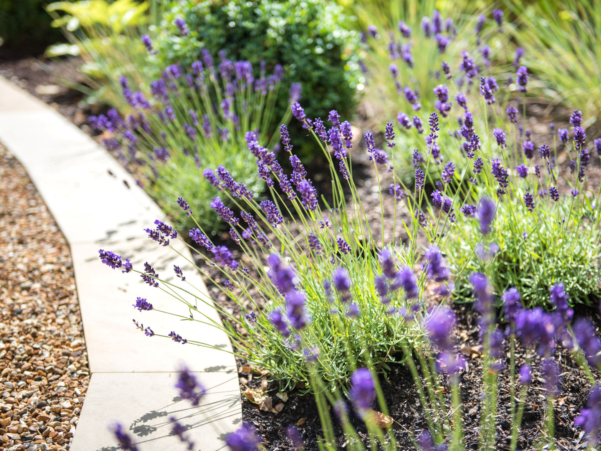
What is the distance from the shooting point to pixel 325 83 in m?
3.86

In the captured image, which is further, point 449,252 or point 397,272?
point 449,252

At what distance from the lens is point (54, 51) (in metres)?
6.34

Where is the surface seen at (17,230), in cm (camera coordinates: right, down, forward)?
(-193, 3, 334)

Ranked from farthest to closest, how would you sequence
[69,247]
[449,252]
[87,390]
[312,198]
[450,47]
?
[450,47]
[69,247]
[449,252]
[87,390]
[312,198]

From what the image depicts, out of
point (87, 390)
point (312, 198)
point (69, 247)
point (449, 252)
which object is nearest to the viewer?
point (312, 198)

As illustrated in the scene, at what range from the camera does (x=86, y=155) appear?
4.34m

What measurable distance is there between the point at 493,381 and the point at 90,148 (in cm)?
414

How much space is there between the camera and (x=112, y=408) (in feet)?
6.43

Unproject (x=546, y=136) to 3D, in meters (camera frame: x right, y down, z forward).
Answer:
(2.02, -0.73, 4.09)

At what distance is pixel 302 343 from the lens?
1.82 meters

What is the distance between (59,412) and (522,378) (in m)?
1.74

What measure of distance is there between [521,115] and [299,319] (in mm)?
3953

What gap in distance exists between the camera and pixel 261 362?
2.03m

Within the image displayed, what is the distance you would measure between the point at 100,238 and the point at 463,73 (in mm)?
3036

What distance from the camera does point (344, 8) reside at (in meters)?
5.74

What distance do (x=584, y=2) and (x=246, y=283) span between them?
368cm

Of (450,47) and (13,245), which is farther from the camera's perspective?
(450,47)

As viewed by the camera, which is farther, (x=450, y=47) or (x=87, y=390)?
(x=450, y=47)

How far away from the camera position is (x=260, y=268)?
91.2 inches

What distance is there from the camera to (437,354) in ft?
7.35

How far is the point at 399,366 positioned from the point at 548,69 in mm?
3256

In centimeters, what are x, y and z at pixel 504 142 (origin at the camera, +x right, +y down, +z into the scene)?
(92, -37, 223)
